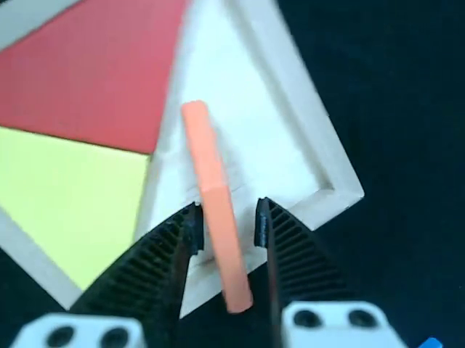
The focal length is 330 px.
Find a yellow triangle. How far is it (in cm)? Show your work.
Location: (66, 204)
Edge pixels: (51, 259), (74, 142)
Size in the image = √((74 - 51)² + (259 - 142)²) = 119 px
Actual size ≈ 4.5 cm
Distance from the camera = focal length × actual size / size in the image = 330 × 4.5 / 119 = 12.5 cm
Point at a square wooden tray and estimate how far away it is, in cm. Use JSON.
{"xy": [301, 109], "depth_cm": 12.8}
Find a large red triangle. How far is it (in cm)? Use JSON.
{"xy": [95, 59], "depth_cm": 10.8}
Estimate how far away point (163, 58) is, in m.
0.11
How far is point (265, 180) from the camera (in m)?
0.13
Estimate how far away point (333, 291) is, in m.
0.09
